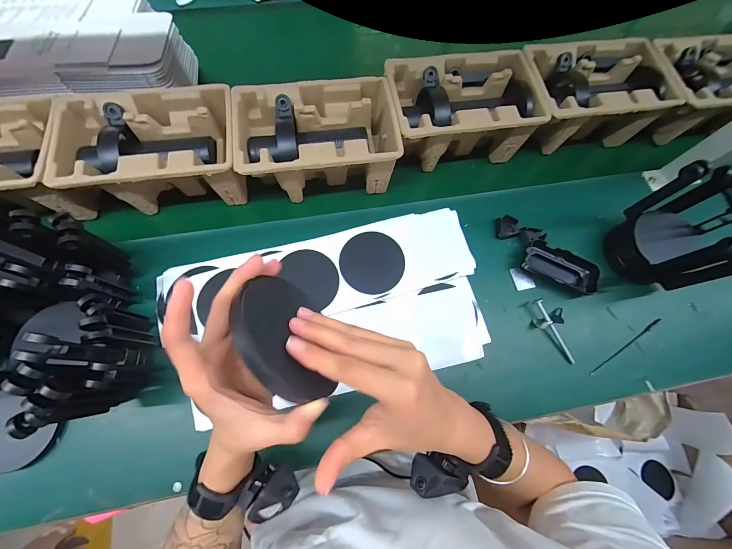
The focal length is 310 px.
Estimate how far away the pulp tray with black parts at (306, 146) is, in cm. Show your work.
Edge pixels: (232, 136), (401, 138)
Real size: about 25.8 cm
Size in pixels = sqrt((401 - 232)^2 + (138 - 136)^2) = 169 px
Depth = focal length * real size / size in pixels = 310 * 25.8 / 169 = 47.3 cm
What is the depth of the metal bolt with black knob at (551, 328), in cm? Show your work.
Edge pixels: (534, 301), (574, 364)
Real size: about 10.8 cm
Size in pixels = sqrt((574 - 534)^2 + (364 - 301)^2) = 75 px
Depth = focal length * real size / size in pixels = 310 * 10.8 / 75 = 44.6 cm
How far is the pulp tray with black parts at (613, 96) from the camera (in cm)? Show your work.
Edge pixels: (524, 48), (685, 100)
Real size: about 29.1 cm
Size in pixels = sqrt((685 - 524)^2 + (100 - 48)^2) = 169 px
Depth = focal length * real size / size in pixels = 310 * 29.1 / 169 = 53.4 cm
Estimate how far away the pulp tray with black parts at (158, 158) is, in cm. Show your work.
Edge pixels: (46, 160), (232, 145)
Real size: about 27.2 cm
Size in pixels = sqrt((232 - 46)^2 + (160 - 145)^2) = 187 px
Depth = focal length * real size / size in pixels = 310 * 27.2 / 187 = 45.1 cm
